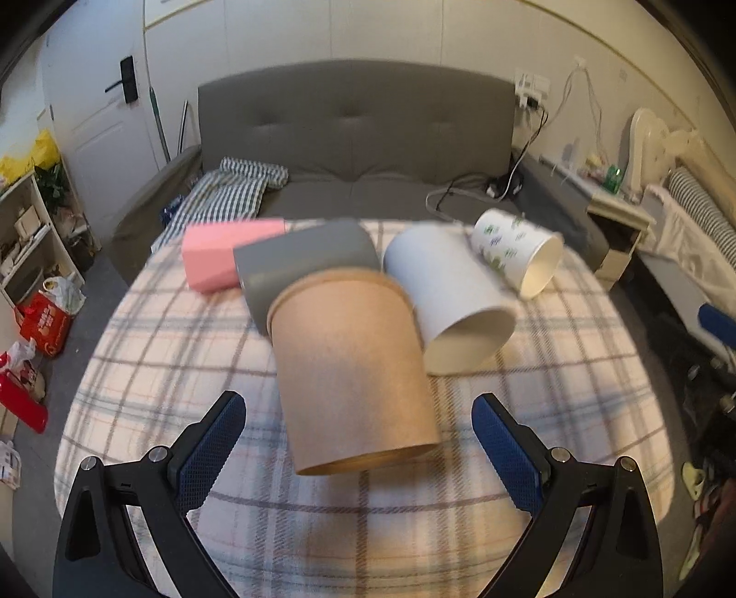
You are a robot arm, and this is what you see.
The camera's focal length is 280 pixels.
**Question:** Depth difference? the surface at (171, 231) vs. the surface at (578, 235).
a: 3.1 inches
b: 6.8 inches
c: 4.6 inches
d: 2.1 inches
**Answer:** c: 4.6 inches

**Question:** Is the surface at (198, 255) farther from the camera than the surface at (334, 109), or is it the other way around?
a: the surface at (334, 109)
b: the surface at (198, 255)
**Answer:** a: the surface at (334, 109)

**Question:** Need the camera-distance difference: the surface at (446, 138) minus the surface at (440, 485).
a: 16.0 inches
b: 40.9 inches
c: 25.6 inches
d: 10.0 inches
**Answer:** c: 25.6 inches

**Question:** What's the distance to the surface at (550, 440) from the camera position?
a: 6.1 inches
b: 3.8 inches
**Answer:** a: 6.1 inches

**Question:** If you stretched a string from the surface at (334, 109) straight to the surface at (198, 255), how long would it be?
a: 32.9 inches
b: 59.9 inches
**Answer:** a: 32.9 inches

**Question:** Quick check: how far is the surface at (440, 485) from the surface at (446, 138)?
a: 39.1 inches
b: 60.2 inches
c: 92.8 inches
**Answer:** a: 39.1 inches

**Question:** Distance, the surface at (171, 231) to the surface at (550, 440)?
a: 35.4 inches
b: 16.3 inches
**Answer:** a: 35.4 inches

